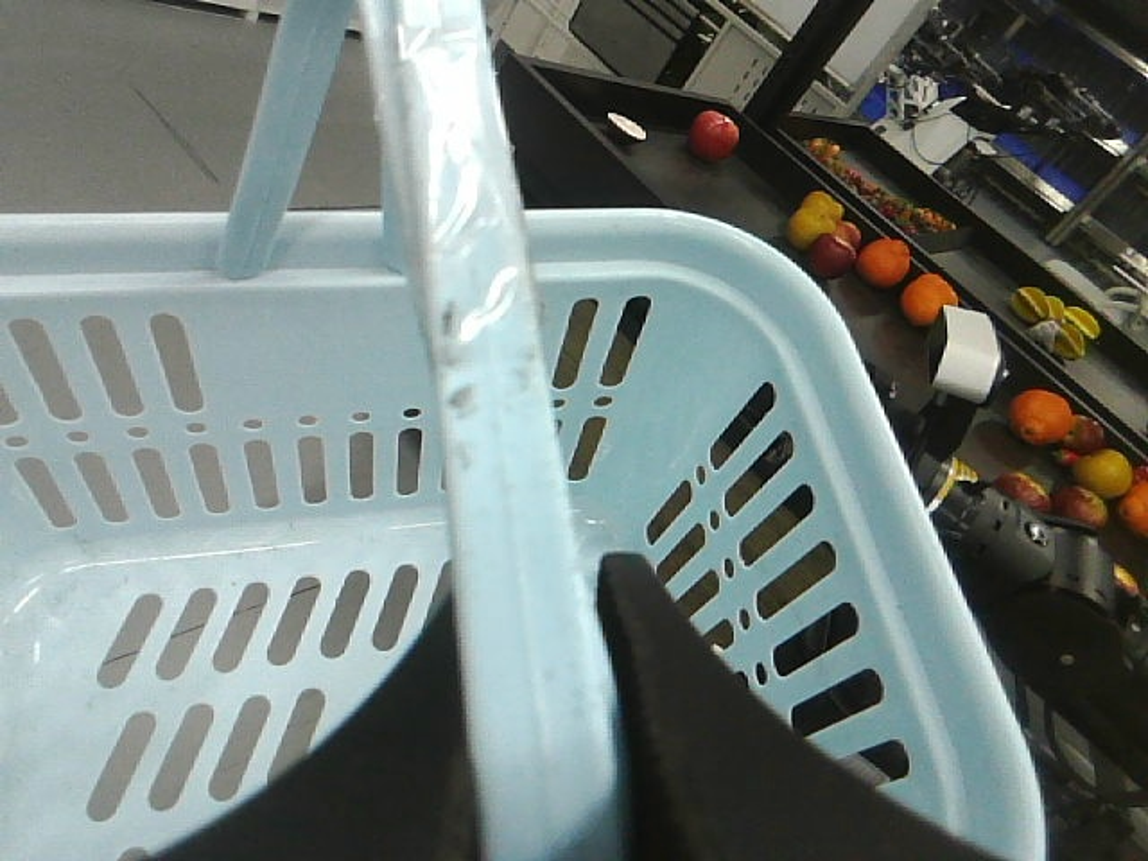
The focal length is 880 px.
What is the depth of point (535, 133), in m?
1.323
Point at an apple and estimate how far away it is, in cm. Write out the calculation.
Location: (714, 135)
Edges: (690, 126), (734, 147)
Size in pixels = √((734 - 690)² + (147 - 126)²) = 49 px
Actual size ≈ 9.1 cm
Depth = focal length × actual size / size in pixels = 880 × 9.1 / 49 = 163.4 cm
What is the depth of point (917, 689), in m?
0.202
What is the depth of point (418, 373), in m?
0.285
